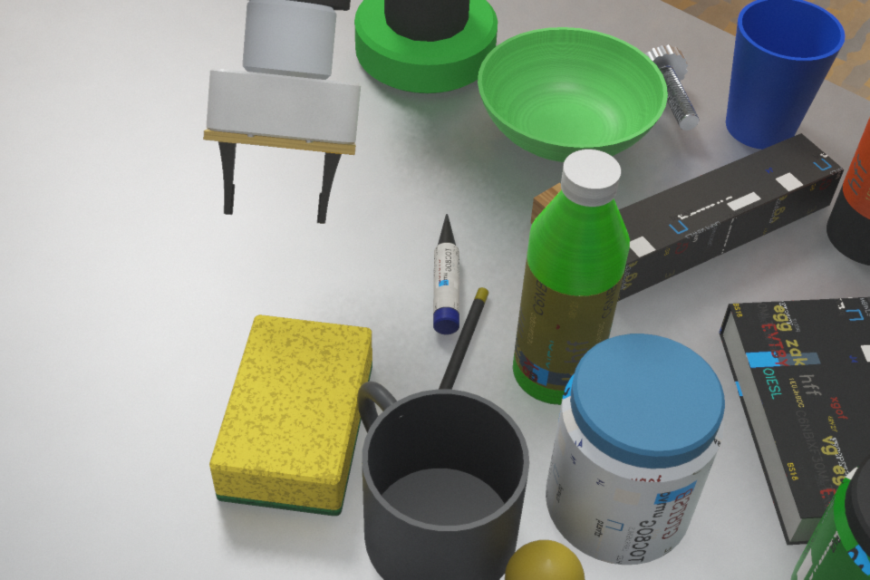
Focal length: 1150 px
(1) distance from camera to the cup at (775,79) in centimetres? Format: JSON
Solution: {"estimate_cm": 81.9}
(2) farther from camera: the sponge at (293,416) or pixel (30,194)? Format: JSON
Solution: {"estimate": "pixel (30,194)"}
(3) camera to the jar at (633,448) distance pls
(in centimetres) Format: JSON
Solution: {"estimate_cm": 56.2}
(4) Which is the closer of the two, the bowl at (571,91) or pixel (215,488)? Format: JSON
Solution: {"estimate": "pixel (215,488)"}
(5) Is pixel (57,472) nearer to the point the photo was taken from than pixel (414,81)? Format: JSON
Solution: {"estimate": true}
